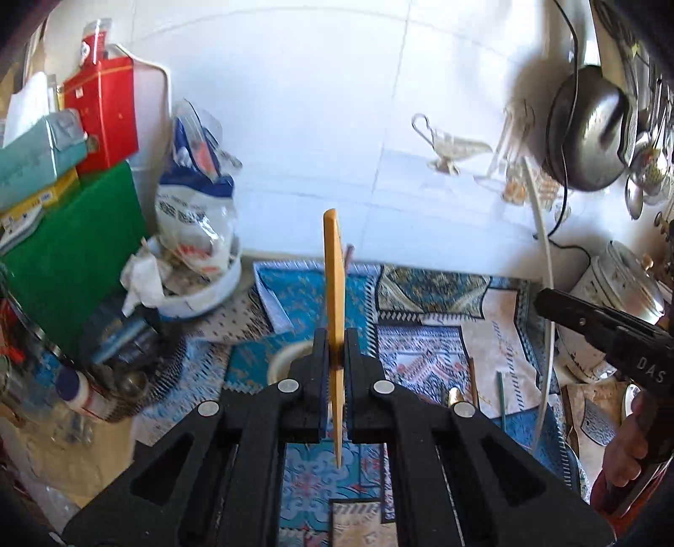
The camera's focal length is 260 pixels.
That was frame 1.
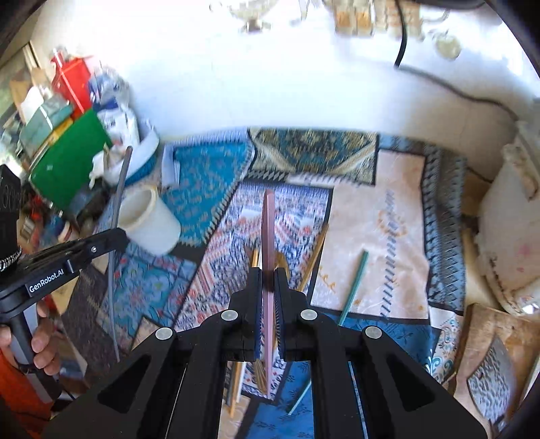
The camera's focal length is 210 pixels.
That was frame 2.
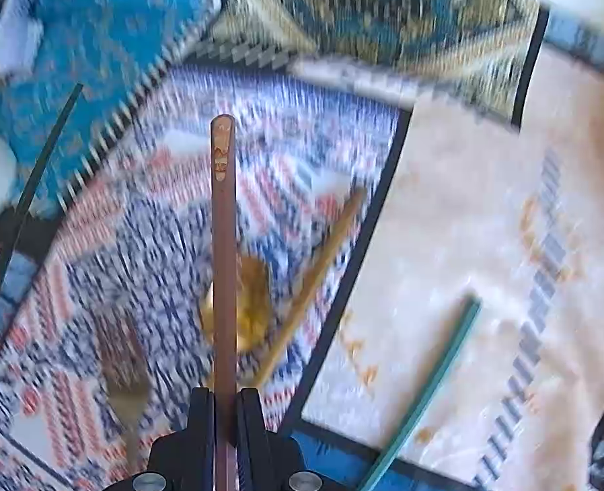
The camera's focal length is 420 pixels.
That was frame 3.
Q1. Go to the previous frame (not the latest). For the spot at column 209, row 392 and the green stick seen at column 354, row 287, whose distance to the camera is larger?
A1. green stick seen at column 354, row 287

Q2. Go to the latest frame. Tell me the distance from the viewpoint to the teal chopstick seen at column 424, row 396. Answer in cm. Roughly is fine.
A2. 18

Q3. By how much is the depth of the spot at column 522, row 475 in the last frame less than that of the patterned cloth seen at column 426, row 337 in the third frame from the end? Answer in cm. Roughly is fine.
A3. 27

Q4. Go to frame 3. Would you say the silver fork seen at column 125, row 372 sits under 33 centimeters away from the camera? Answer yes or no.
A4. Yes.

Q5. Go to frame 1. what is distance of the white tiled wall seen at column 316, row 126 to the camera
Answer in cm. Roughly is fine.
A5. 32

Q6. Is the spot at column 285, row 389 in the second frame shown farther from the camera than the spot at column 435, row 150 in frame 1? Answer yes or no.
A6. No.

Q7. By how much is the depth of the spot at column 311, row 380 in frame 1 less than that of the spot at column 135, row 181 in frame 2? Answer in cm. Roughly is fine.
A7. 36

